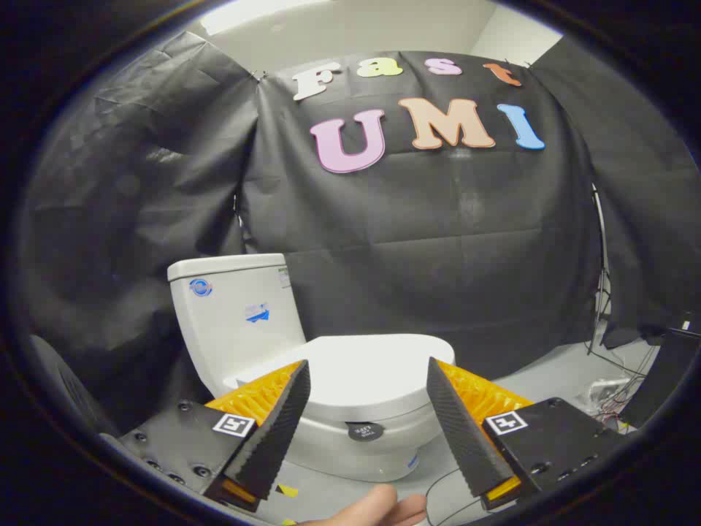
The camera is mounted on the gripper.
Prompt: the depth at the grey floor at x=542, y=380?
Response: 22 inches from the camera.

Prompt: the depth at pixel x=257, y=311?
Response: 22 inches from the camera.

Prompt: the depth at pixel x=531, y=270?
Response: 26 inches from the camera.

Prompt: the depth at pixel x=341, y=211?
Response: 32 inches from the camera.

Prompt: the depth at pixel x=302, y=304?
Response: 34 inches from the camera.

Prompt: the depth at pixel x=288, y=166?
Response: 34 inches from the camera.

